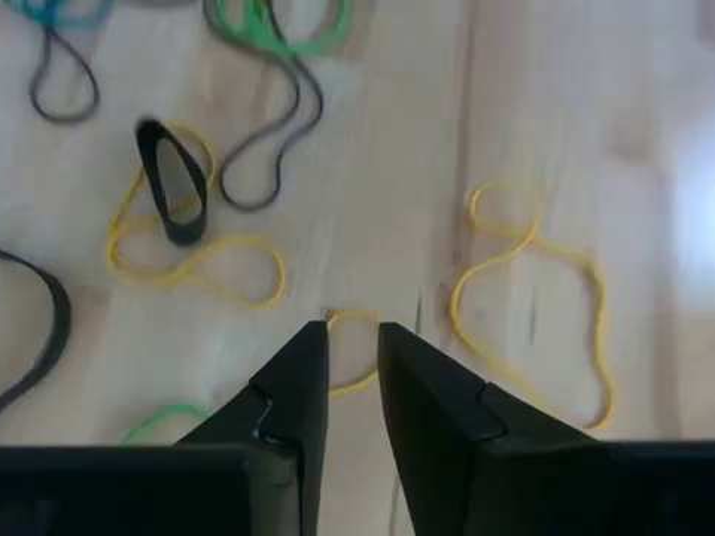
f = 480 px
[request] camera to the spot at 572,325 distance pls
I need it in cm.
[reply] 23.8 cm
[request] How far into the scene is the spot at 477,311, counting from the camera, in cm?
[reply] 22.9 cm
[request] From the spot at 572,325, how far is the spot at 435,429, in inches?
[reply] 7.4 in
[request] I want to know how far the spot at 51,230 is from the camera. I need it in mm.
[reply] 196 mm
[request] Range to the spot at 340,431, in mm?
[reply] 201 mm
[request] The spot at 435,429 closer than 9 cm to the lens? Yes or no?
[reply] yes
